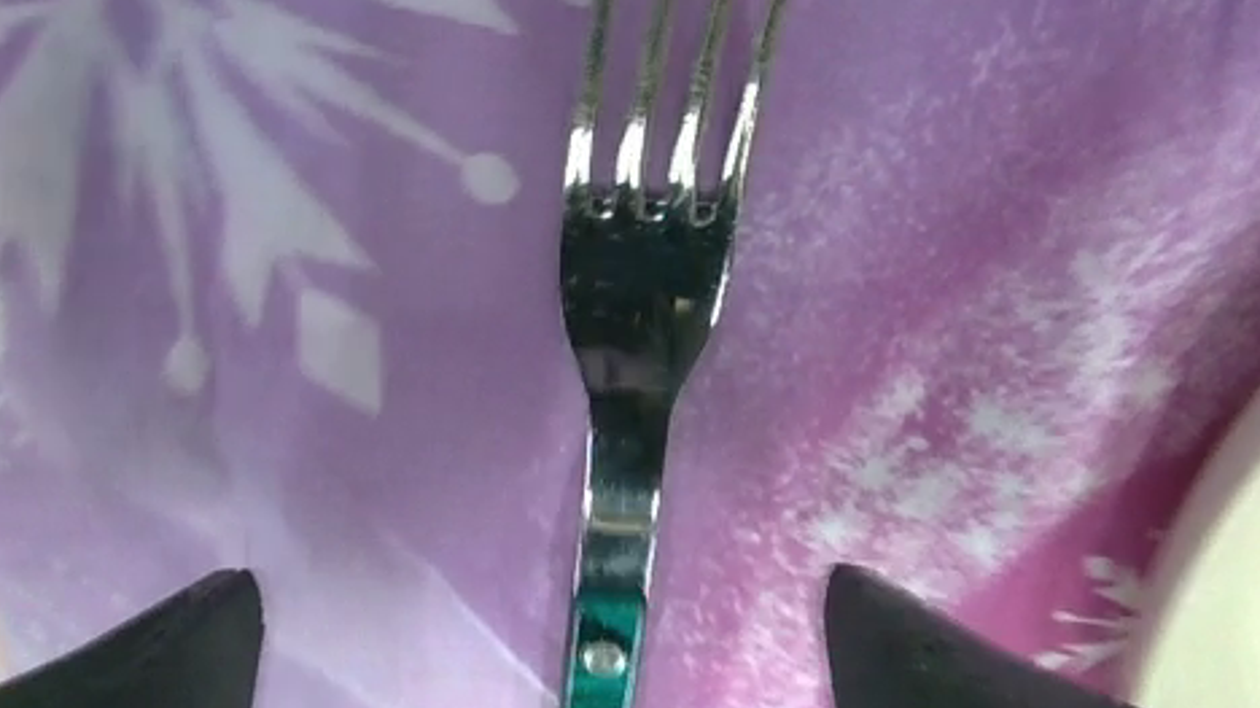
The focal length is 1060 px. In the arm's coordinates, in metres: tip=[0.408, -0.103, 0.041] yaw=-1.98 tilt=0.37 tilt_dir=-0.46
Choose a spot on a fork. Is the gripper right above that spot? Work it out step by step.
Fork: pixel (644, 254)
Where the gripper would land: (536, 529)
Gap right in the picture ≈ 0.015 m
Gap up in the picture ≈ 0.044 m
Picture right, in the arm's axes = (cos(yaw), sin(yaw)) = (cos(-1.98), sin(-1.98)) = (-0.398, -0.917)
Picture up, in the arm's axes = (-sin(yaw), cos(yaw)) = (0.917, -0.398)
Move = gap right * picture right + gap up * picture up = 0.015 * (-0.398, -0.917) + 0.044 * (0.917, -0.398) = (0.034, -0.031) m
Goal = tip + move = (0.408, -0.103) + (0.034, -0.031) = (0.442, -0.134) m
Distance to move = sqrt(0.034^2 + (-0.031)^2) = 0.046 m
Lined up (within 0.02 m)? 0.046 >= 0.02, so no
